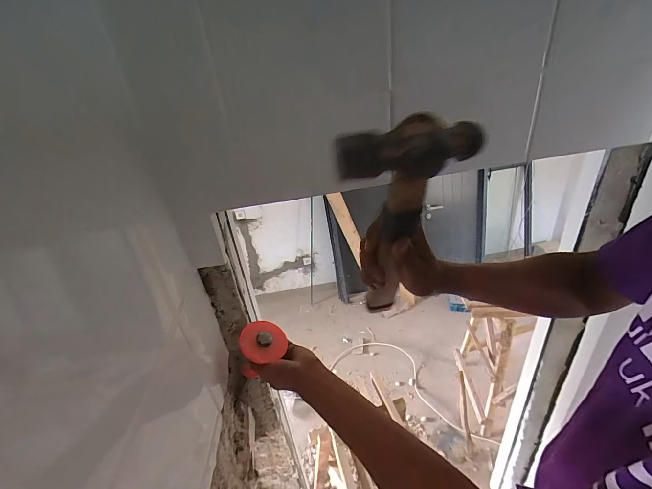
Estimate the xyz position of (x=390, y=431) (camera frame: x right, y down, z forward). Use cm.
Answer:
(7.9, 23.1, 38.3)

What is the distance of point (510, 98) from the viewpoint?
51.6 centimetres

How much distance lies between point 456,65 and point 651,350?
0.379m

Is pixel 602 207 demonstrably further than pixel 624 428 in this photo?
Yes

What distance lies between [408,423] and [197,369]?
221.8 centimetres

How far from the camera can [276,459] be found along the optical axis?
2.463ft

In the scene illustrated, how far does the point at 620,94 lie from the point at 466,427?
2.145m

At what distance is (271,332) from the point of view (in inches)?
20.38

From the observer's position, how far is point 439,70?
16.06 inches

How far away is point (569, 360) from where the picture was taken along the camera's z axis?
74.3 cm

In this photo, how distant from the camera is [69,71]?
0.348 meters

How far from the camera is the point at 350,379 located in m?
2.710

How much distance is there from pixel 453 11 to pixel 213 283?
1.546 ft

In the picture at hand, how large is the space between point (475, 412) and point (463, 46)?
2.453 metres

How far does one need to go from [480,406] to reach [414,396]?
46.4 centimetres

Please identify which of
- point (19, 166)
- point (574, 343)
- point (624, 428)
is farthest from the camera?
point (574, 343)

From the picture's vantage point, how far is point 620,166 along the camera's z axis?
1.849 feet

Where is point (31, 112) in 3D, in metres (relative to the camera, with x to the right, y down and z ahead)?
(-0.351, -0.157, 0.369)

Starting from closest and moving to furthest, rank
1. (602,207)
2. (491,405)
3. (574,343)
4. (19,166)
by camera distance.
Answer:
(19,166) < (602,207) < (574,343) < (491,405)

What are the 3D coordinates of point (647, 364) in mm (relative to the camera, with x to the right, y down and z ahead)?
(291, 108, 281)

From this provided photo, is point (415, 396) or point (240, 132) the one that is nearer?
point (240, 132)

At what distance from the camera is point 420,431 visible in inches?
87.33

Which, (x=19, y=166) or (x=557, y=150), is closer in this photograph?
(x=19, y=166)
